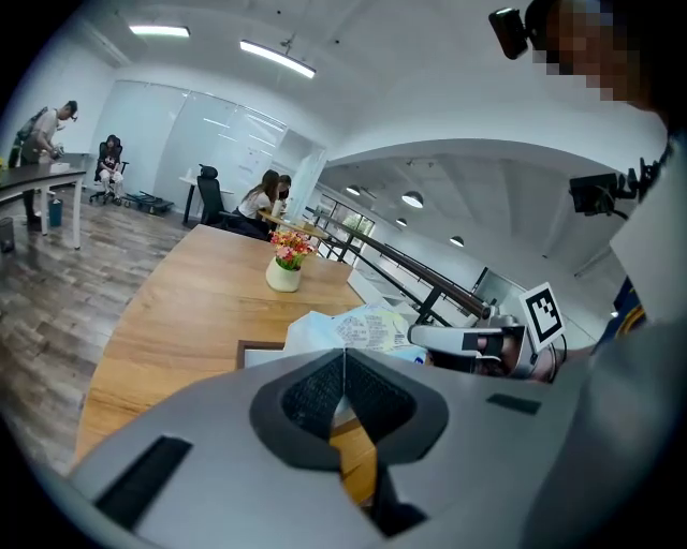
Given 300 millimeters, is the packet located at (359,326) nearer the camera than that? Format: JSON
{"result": true}
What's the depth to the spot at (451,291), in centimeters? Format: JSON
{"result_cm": 92.4}
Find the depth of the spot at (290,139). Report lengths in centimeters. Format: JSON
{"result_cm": 271.5}
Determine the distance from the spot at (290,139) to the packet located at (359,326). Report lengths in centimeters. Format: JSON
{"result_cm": 396.6}
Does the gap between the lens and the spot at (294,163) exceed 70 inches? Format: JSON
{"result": true}
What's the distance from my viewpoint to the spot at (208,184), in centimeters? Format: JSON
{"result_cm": 139.1}
